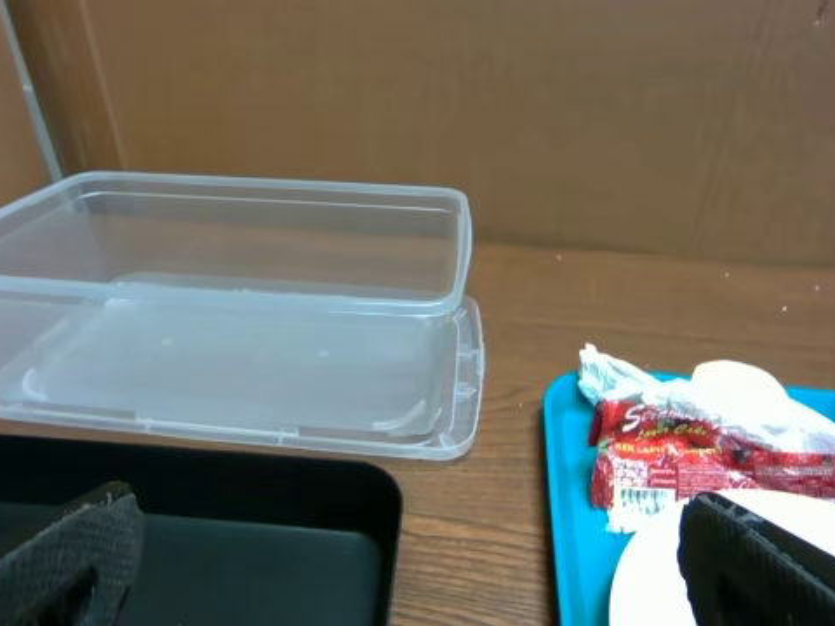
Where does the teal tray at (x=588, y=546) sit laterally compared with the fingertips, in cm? 8.8 centimeters to the right.
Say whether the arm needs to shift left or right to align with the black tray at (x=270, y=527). That's left.
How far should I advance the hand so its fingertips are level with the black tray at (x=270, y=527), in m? The black tray at (x=270, y=527): 0.139 meters.
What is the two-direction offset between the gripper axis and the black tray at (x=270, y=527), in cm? Shift 7.2 centimeters to the left and 15.1 centimeters down.
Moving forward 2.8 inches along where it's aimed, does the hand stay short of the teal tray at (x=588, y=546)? Yes.
